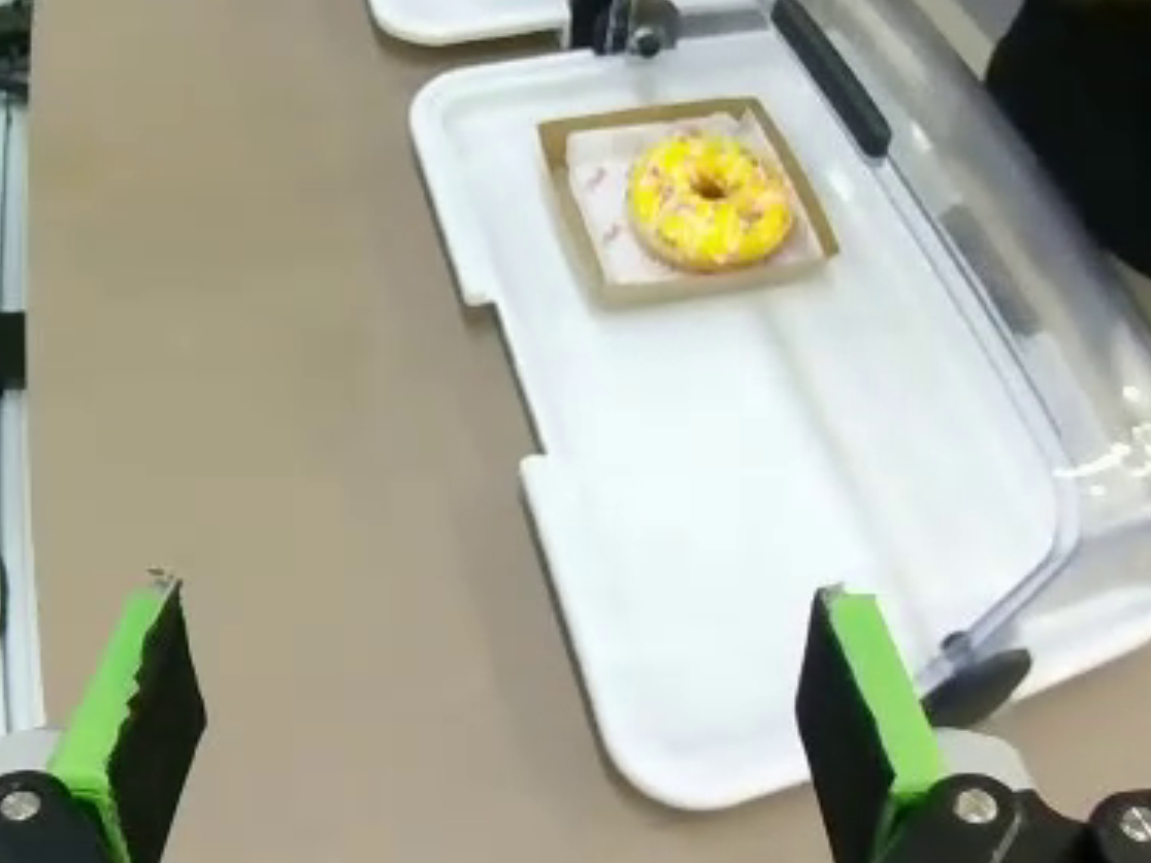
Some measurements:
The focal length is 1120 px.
Prompt: If the robot kept only the right half of the image, would the part of the brown cardboard tray at (809,245) still be visible?
Response: Yes.

Prompt: Panning which way, left or right, would be sensible if you want the brown cardboard tray at (809,245) centred in the shot?
Response: Right.

